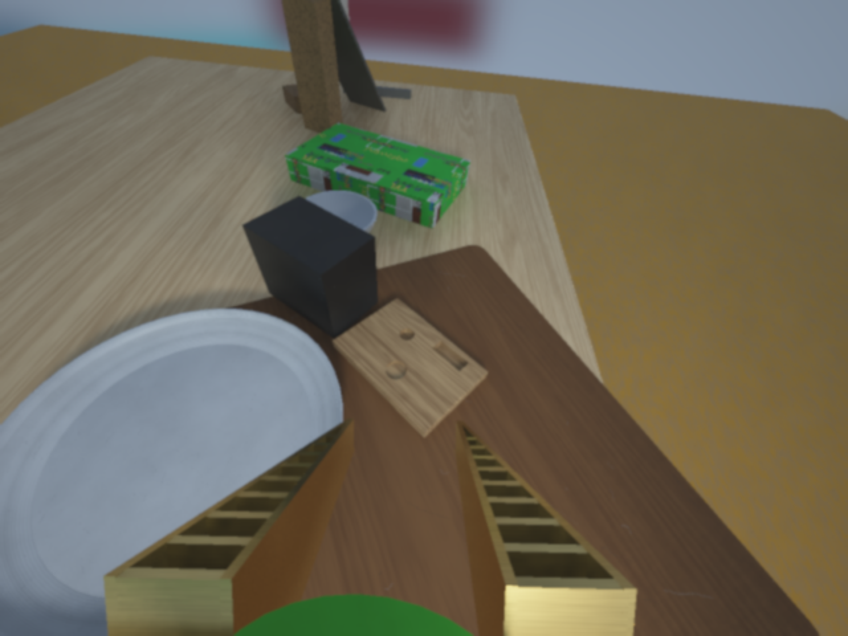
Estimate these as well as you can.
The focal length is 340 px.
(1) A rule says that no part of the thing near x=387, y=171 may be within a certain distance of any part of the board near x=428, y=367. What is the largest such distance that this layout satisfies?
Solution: 0.15 m
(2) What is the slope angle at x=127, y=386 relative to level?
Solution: 0 degrees
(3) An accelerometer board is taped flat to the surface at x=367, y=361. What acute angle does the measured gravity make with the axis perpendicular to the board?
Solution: 1 degree
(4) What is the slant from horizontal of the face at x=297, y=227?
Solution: 0 degrees
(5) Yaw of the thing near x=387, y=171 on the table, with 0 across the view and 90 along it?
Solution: 25 degrees
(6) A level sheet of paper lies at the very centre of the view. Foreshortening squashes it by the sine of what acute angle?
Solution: 50 degrees
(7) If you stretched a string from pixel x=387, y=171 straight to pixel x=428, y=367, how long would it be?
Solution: 0.30 m
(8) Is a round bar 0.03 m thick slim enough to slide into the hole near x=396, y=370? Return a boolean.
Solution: False
